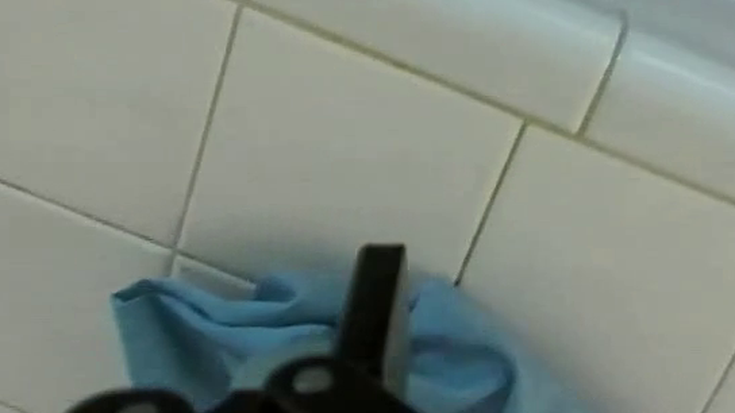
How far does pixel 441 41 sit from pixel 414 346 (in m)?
0.11

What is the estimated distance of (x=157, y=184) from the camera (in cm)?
40.9

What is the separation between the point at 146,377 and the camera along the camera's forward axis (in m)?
0.40

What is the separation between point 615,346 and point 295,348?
12.6 cm

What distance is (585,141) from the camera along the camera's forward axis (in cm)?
35.4

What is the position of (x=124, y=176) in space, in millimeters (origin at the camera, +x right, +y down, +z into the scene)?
(-95, -13, 410)

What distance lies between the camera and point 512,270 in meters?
0.38

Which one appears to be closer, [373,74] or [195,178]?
[373,74]

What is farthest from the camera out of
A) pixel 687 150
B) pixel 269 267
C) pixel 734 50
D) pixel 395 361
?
pixel 269 267

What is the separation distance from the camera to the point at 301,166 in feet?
1.27

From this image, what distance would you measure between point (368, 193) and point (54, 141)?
128 mm

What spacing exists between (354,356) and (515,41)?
238mm

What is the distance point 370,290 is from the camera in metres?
0.14

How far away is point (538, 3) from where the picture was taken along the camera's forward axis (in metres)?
0.35

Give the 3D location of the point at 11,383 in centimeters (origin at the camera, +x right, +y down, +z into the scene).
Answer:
(-15.8, 7.9, 47.4)

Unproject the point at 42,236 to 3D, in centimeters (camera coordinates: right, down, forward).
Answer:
(-13.3, 1.2, 43.4)

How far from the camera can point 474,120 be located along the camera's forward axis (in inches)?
14.25

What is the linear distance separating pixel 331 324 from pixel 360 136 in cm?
7.1

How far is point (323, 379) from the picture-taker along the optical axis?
117 millimetres

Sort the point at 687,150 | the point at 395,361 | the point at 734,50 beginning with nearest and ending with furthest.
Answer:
the point at 395,361 < the point at 687,150 < the point at 734,50

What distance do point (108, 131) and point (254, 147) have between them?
5.9cm

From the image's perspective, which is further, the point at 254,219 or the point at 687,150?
the point at 254,219

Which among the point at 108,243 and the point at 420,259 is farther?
the point at 108,243
